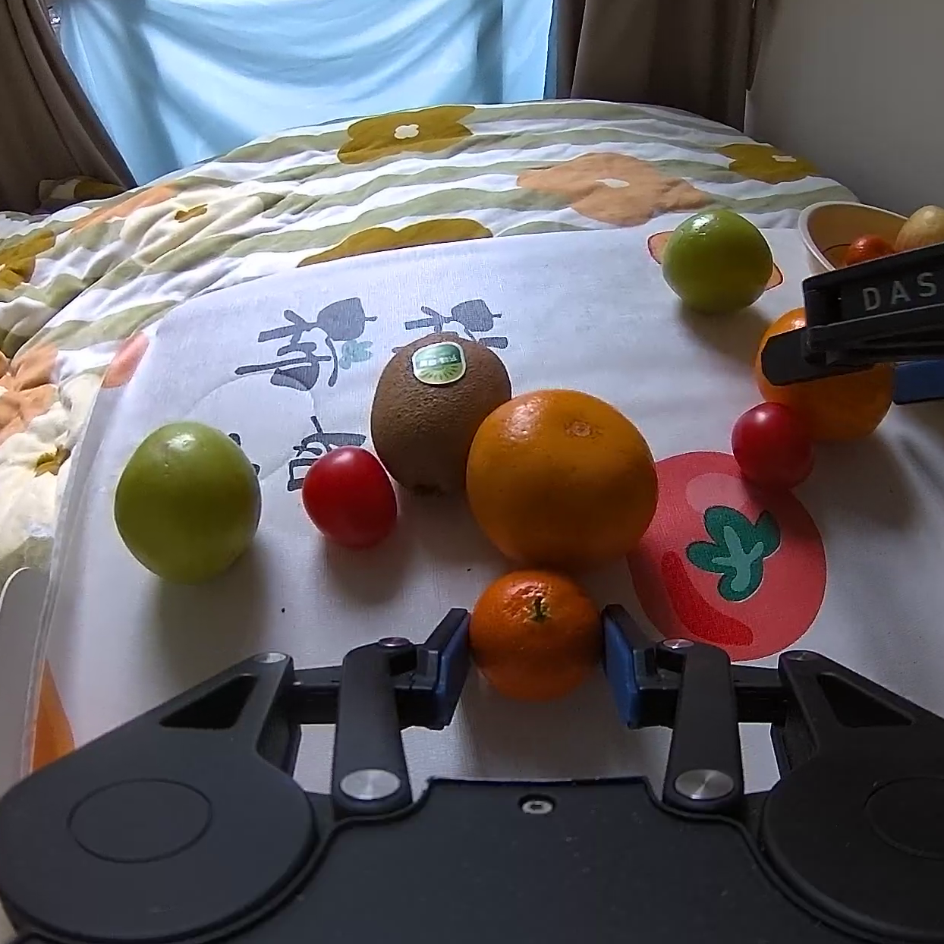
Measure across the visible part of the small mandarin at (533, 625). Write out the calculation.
Real size ≈ 3.4 cm
Endpoints: (531, 701), (536, 570)
Apparent size = √((536 − 531)² + (701 − 570)²) = 131 px
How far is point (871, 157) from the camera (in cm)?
89.7
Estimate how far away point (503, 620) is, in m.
0.136
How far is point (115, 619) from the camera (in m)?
0.163
